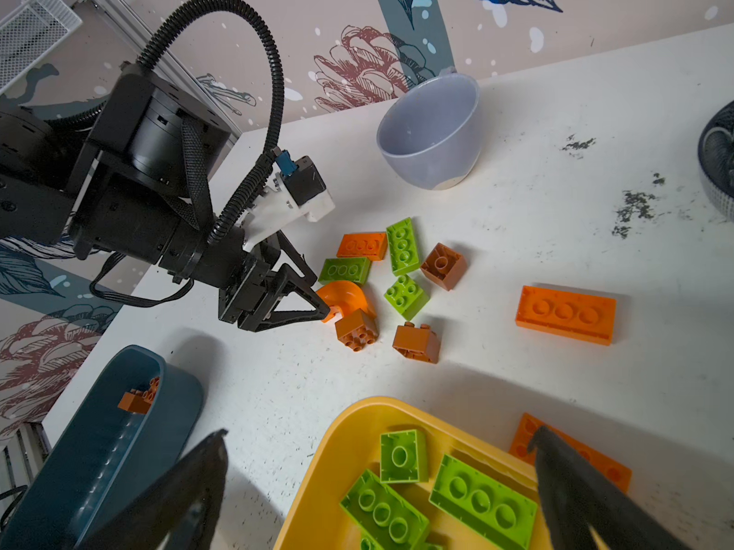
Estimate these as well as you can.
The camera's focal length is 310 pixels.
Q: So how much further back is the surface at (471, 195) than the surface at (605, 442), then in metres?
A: Roughly 0.150m.
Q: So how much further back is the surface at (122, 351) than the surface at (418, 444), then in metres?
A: Roughly 0.207m.
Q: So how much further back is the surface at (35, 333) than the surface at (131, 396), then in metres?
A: Roughly 0.202m.
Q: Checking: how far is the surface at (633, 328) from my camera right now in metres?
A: Roughly 0.214m.
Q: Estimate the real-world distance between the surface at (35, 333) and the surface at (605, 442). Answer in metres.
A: Roughly 0.910m.
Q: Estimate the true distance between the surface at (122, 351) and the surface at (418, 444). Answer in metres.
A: Roughly 0.423m.
